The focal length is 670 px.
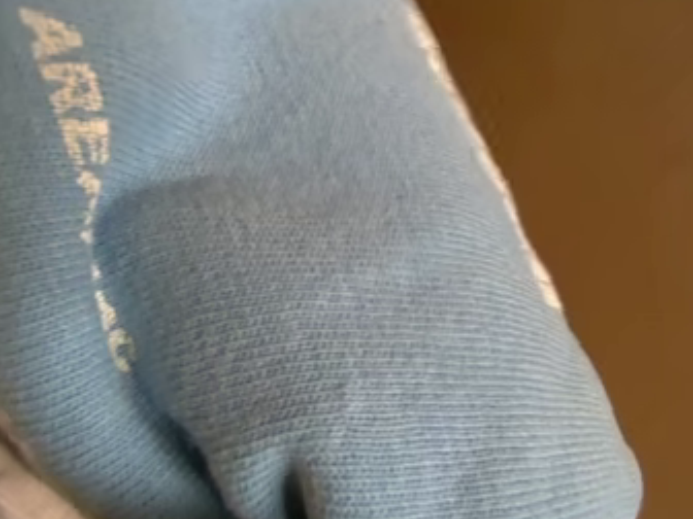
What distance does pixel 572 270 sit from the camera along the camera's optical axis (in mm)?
366

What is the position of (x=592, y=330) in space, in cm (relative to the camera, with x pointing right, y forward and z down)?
(14.3, 38.2, 4.1)

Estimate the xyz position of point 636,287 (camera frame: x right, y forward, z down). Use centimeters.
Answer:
(15.1, 34.2, 1.4)

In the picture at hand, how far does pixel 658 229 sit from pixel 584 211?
3.8 centimetres

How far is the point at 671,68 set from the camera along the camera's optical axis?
0.862 ft

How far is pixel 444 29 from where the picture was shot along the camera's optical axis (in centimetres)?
33.1

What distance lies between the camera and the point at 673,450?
395 mm

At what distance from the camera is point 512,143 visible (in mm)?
342

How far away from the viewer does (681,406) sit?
0.37 meters

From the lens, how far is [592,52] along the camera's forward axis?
0.927 ft

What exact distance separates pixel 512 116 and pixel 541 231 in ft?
0.23

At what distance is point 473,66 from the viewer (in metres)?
0.33

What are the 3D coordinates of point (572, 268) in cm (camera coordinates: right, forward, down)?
(12.5, 36.5, 0.5)

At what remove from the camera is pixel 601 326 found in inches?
14.75
